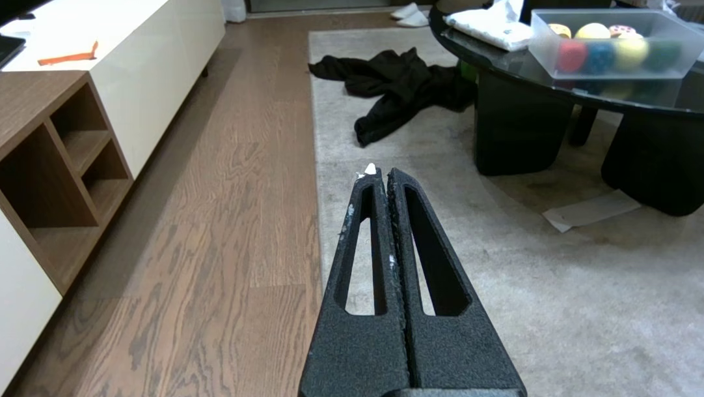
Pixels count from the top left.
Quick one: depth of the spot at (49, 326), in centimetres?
85.4 centimetres

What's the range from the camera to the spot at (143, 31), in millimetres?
1112 millimetres

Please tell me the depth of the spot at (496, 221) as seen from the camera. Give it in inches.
43.3 inches

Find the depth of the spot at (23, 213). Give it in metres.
0.874 metres

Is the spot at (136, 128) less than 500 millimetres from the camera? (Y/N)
N

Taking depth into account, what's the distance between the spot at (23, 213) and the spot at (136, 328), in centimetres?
33.6 centimetres

